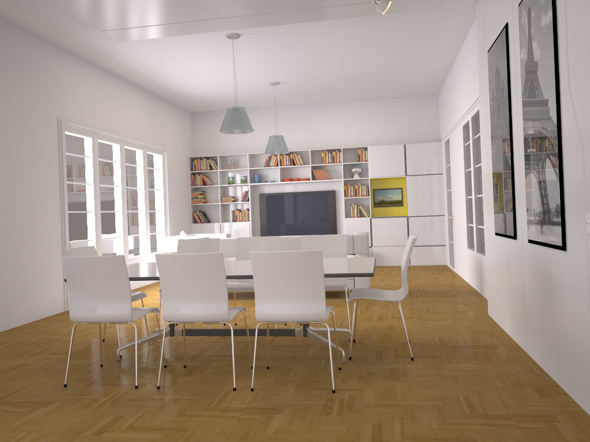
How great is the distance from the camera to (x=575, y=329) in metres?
2.94

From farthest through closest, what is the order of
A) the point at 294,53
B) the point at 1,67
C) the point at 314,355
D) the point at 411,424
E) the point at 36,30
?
the point at 294,53
the point at 36,30
the point at 1,67
the point at 314,355
the point at 411,424

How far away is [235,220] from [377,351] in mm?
7191

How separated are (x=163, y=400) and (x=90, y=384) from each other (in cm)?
73

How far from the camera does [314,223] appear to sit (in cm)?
1089

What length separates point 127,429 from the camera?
2.84 m

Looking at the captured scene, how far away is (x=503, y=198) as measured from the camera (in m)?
4.49

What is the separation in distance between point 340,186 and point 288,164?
1.19 meters

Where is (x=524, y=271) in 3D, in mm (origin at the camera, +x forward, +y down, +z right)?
(4000, 479, 1793)

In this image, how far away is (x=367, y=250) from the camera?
6.75m

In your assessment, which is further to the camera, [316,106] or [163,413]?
[316,106]

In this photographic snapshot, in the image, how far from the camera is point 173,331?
448cm

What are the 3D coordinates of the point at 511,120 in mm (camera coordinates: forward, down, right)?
(4165, -732, 1764)

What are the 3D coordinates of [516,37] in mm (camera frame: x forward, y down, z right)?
(3935, -1336, 1706)

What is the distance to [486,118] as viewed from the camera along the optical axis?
5.18 meters

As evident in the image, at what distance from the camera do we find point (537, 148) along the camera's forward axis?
345 centimetres

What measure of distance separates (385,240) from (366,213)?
67 centimetres

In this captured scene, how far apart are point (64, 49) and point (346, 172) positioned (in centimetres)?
594

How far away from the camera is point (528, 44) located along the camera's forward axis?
11.7 feet

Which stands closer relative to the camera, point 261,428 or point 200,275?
point 261,428

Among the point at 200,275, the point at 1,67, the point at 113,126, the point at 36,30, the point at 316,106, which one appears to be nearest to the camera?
the point at 200,275

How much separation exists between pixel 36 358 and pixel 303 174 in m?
7.32

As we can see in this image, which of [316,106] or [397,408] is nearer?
[397,408]
